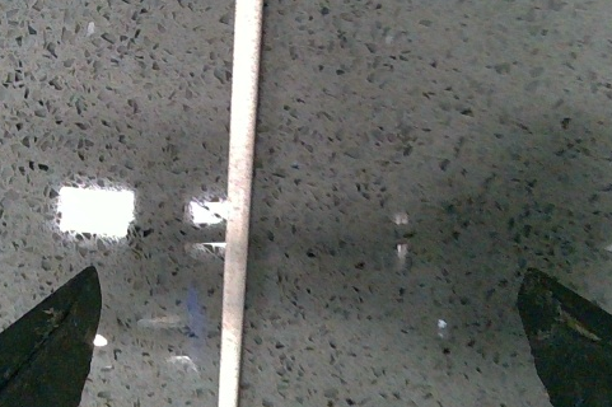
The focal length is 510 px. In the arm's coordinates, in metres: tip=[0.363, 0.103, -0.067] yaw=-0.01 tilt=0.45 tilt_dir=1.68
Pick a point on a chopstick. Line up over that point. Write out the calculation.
Chopstick: at (243, 149)
Spot straight below the gripper: (295, 240)
Offset right in the image ≈ -0.014 m
Offset up in the image ≈ 0.025 m
Image right, in the arm's axes = (cos(yaw), sin(yaw)) = (cos(-0.01), sin(-0.01)) = (1.000, -0.010)
Image up, in the arm's axes = (-sin(yaw), cos(yaw)) = (0.010, 1.000)
Move = offset right × image right + offset up × image up = -0.014 × (1.000, -0.010) + 0.025 × (0.010, 1.000) = (-0.014, 0.025) m
Target = tip + move = (0.363, 0.103) + (-0.014, 0.025) = (0.349, 0.128) m
Distance to move = √((-0.014)² + 0.025²) = 0.029 m
Lined up before the move (within 0.02 m)? 0.029 ≥ 0.02, so no
